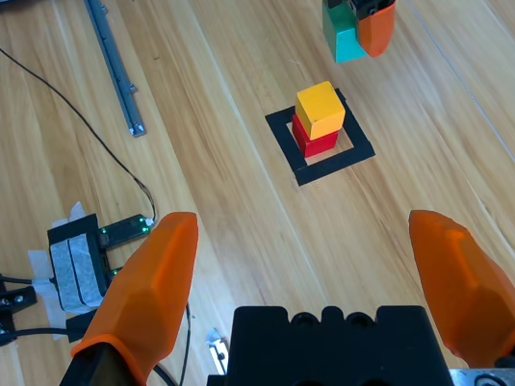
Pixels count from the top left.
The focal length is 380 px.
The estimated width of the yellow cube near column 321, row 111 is 46mm.
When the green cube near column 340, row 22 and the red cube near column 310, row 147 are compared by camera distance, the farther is the red cube.
